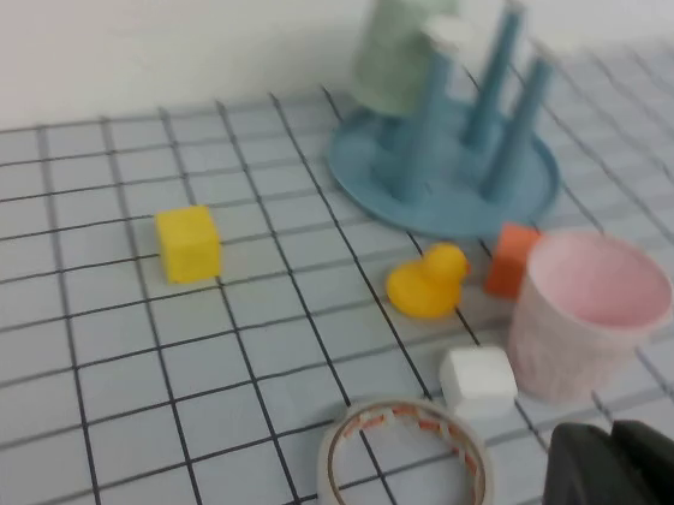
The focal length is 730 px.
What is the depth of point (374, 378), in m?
0.447
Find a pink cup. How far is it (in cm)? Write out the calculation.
Location: (595, 296)
Endpoints: (570, 400), (612, 239)
Size in the image = sqrt((612 - 570)**2 + (400 - 239)**2) = 166 px
True size ~ 9.8 cm
Distance from the camera = focal length * true size / size in the image = 730 * 9.8 / 166 = 43.1 cm
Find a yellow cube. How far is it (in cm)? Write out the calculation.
Location: (189, 242)
Endpoints: (183, 208), (195, 280)
Size in the image = sqrt((195 - 183)**2 + (280 - 208)**2) = 73 px
True size ~ 4.8 cm
Distance from the camera = focal length * true size / size in the image = 730 * 4.8 / 73 = 48.0 cm
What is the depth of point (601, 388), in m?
0.461
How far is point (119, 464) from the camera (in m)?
0.392
